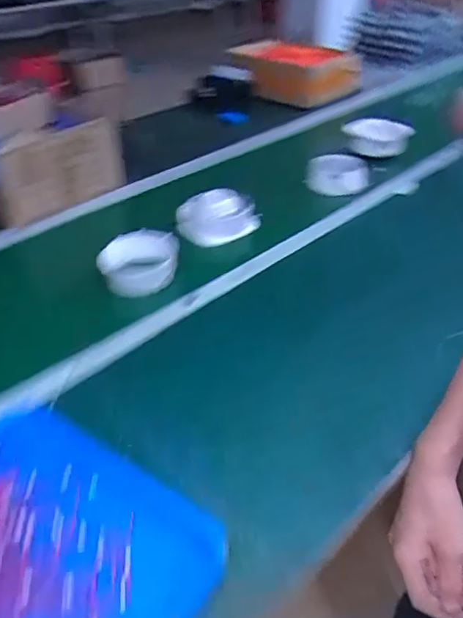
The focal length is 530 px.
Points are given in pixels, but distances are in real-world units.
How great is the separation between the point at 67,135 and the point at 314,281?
1.865 ft

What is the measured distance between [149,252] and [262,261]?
0.685 feet

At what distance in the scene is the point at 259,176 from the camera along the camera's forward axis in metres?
1.454

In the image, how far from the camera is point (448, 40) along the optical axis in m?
1.910

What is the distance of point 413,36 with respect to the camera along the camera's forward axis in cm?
184.1

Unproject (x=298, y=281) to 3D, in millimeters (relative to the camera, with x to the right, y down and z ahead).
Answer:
(121, -50, 951)

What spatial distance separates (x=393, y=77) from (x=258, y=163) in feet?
2.111

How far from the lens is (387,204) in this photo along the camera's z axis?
44.89 inches

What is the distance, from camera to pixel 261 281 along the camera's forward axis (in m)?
0.938

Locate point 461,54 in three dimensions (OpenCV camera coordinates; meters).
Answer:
(0.855, -0.945, 1.923)

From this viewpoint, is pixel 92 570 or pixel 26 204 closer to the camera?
pixel 92 570

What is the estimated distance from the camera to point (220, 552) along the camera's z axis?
542 mm

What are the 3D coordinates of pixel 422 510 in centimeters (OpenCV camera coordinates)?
(16.9, 17.8, 48.0)

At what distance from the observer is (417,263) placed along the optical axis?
978 mm

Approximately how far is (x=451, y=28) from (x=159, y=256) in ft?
5.656

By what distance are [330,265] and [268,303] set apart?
158 millimetres

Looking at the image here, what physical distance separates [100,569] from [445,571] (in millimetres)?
322

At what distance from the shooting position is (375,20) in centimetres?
179.7

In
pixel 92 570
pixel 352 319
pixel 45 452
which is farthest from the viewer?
pixel 352 319

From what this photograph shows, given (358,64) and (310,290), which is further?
(358,64)

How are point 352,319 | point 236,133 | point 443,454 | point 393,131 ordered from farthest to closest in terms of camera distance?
point 236,133 → point 393,131 → point 352,319 → point 443,454

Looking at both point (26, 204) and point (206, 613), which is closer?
point (206, 613)

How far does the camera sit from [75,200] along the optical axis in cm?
114.8
